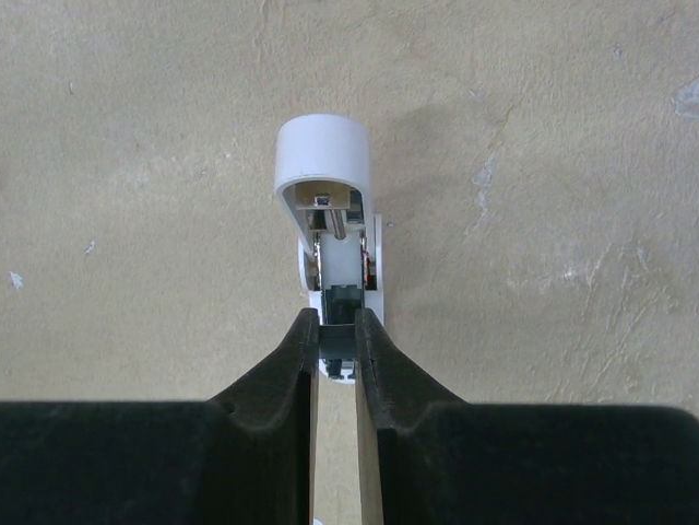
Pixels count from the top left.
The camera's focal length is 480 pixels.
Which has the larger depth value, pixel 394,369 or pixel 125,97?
pixel 125,97

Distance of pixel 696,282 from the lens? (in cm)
17.2

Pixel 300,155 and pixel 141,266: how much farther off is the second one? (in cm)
8.0

